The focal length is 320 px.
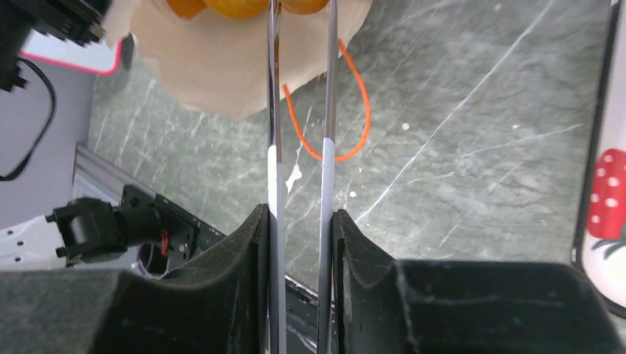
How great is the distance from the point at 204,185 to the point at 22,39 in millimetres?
317

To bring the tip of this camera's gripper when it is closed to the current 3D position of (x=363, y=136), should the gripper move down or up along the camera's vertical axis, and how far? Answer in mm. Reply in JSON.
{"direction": "up", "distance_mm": 62}

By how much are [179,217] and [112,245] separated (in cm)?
10.2

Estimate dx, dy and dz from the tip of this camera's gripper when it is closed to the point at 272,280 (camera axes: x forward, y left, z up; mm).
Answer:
(-34, 11, -19)

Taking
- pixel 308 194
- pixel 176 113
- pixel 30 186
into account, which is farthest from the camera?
pixel 30 186

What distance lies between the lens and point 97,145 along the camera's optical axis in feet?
2.097

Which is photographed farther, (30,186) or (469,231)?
(30,186)

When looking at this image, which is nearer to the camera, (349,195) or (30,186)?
(349,195)

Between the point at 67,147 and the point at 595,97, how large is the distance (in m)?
0.851

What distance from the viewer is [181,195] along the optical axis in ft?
1.696

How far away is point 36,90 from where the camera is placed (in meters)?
0.586

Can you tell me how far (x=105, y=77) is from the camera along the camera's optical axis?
23.93 inches

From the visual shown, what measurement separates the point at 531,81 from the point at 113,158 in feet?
2.208

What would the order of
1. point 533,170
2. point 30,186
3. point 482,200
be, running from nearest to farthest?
point 533,170 < point 482,200 < point 30,186

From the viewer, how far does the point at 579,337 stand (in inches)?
1.16

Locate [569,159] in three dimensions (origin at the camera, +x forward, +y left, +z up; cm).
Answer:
(26.5, -21.0, 1.3)

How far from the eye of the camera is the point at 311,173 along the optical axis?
0.391 meters

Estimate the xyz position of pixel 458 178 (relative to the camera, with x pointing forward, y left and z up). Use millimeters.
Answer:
(309, -135, -2)

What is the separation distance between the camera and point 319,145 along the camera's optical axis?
38.4 centimetres

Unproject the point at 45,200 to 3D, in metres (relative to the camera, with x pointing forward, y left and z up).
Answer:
(0.664, 0.573, -0.052)

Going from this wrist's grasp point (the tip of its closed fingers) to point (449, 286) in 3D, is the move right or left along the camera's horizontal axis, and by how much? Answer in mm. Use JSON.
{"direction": "right", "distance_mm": 19}

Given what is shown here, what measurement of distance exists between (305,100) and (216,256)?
32.1 cm

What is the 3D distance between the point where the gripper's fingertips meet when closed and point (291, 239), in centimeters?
27.2

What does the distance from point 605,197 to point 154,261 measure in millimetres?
610

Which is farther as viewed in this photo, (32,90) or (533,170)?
(32,90)

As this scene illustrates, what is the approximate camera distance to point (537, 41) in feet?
0.887

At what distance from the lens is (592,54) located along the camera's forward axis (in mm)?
253
